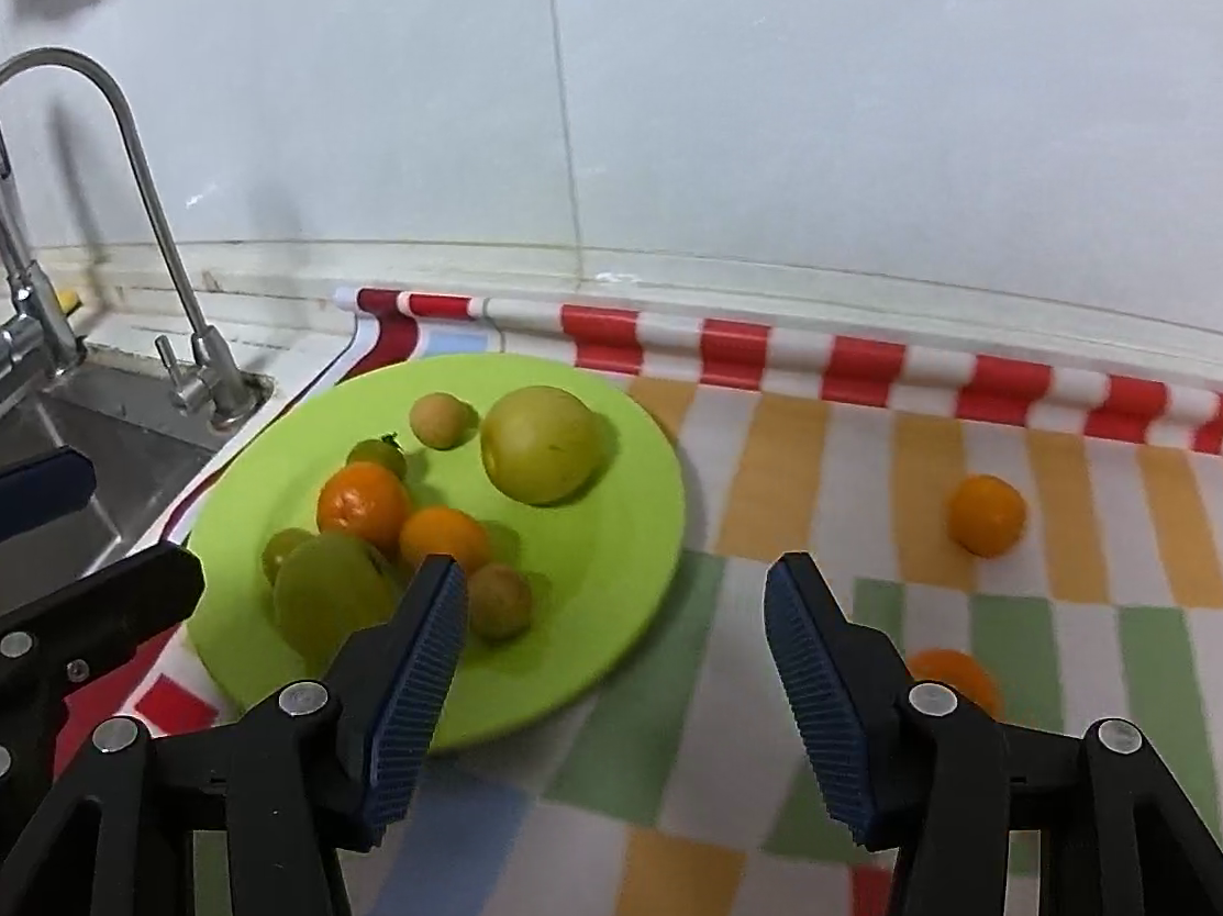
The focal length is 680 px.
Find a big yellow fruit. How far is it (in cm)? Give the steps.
Location: (542, 435)
Edges: (480, 445), (602, 445)
Span in the image = 602 - 480 = 122 px
Physical span ≈ 4.9 cm
Distance from the camera = focal length × physical span / span in the image = 680 × 4.9 / 122 = 27.3 cm
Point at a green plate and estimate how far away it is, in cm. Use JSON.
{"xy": [597, 559], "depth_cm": 25.3}
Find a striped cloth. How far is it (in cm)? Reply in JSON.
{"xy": [634, 877], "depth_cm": 16.3}
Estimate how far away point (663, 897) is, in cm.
15.6
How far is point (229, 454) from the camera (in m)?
0.34
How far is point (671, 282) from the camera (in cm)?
35.2
